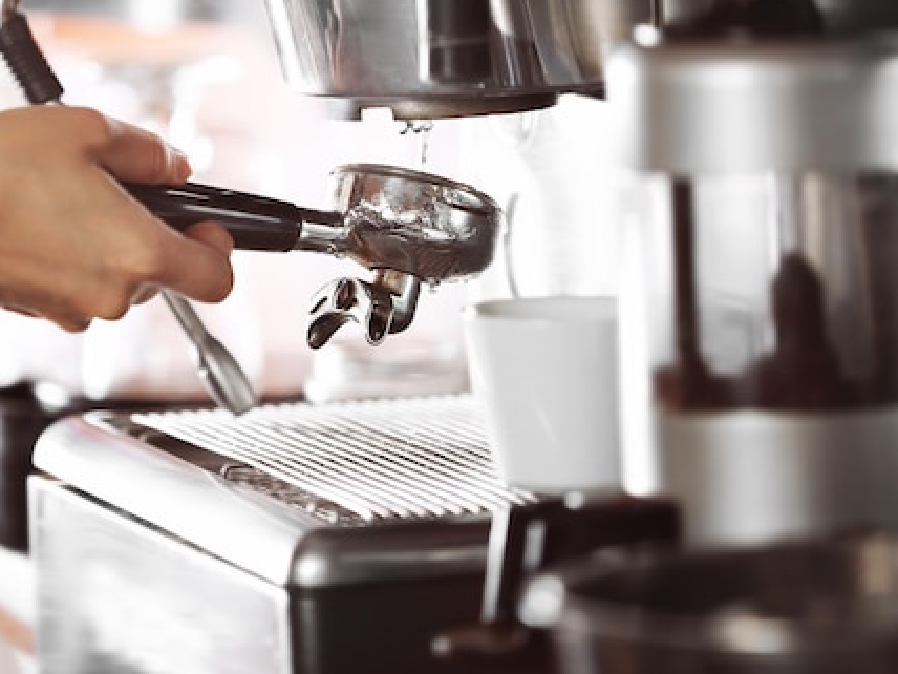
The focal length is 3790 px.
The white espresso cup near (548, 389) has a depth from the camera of 1.50 m.
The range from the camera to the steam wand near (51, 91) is 1.68 m.
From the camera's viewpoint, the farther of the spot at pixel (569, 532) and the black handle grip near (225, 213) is the black handle grip near (225, 213).
